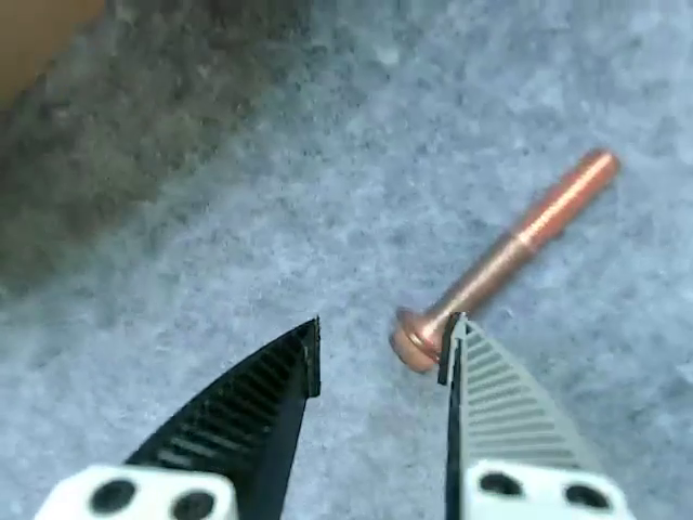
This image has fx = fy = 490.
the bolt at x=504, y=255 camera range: 0.133 m.
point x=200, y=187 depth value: 0.129 m.
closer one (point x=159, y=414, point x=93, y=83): Point x=93, y=83.
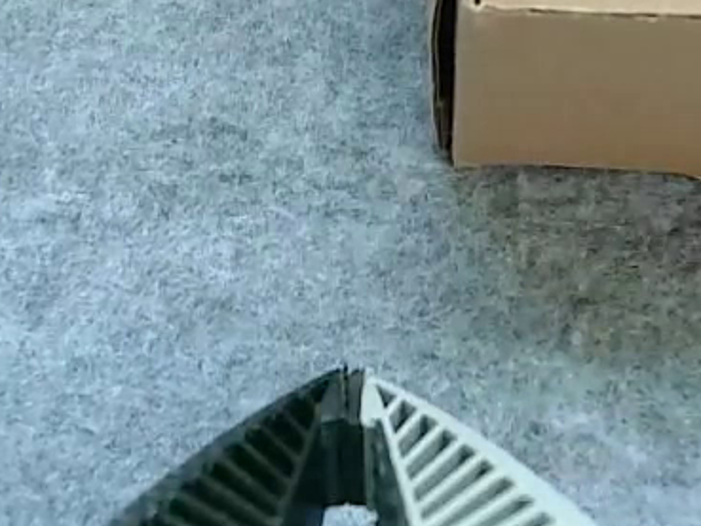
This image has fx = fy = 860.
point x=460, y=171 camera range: 0.170 m.
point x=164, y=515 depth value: 0.096 m.
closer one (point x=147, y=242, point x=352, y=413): Point x=352, y=413.
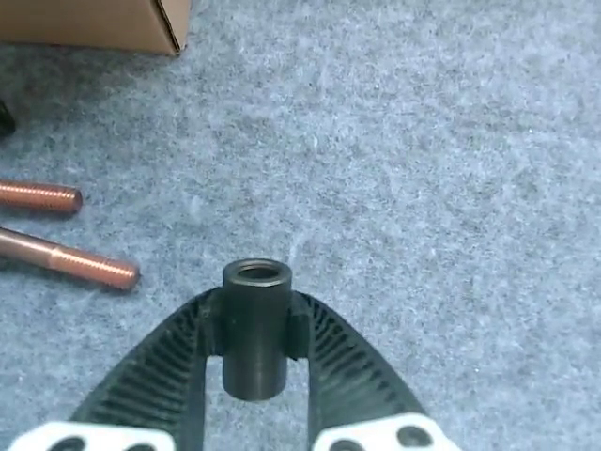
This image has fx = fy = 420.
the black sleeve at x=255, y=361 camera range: 0.118 m.
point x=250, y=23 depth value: 0.180 m.
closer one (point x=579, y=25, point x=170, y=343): Point x=170, y=343.
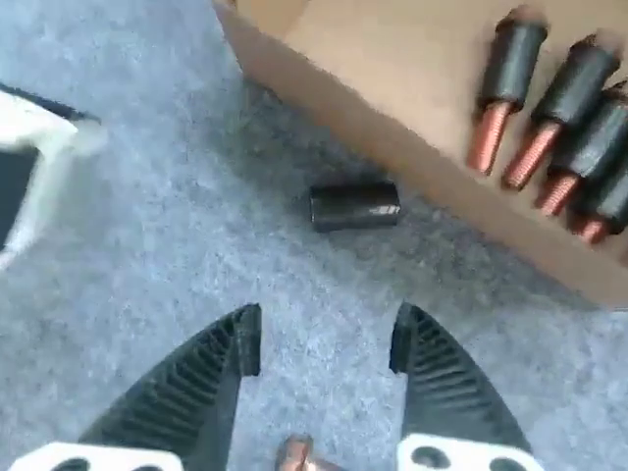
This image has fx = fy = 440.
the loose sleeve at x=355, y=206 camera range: 0.183 m.
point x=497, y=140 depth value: 0.180 m.
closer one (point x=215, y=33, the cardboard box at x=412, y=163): The cardboard box at x=412, y=163.
